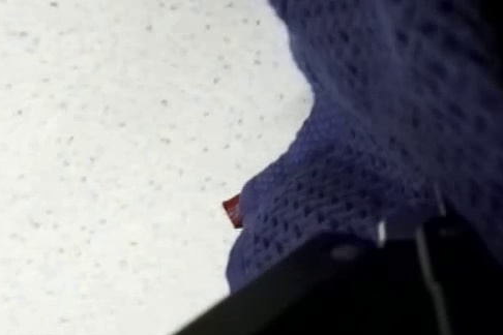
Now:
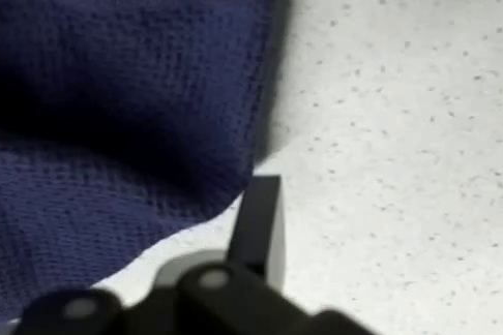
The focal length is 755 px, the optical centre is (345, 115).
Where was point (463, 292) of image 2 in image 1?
hidden
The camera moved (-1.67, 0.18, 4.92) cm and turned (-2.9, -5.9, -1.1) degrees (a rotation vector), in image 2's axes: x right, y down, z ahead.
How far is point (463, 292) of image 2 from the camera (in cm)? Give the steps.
In image 1: hidden, so can't triangulate
Depth ≈ 36.9 cm
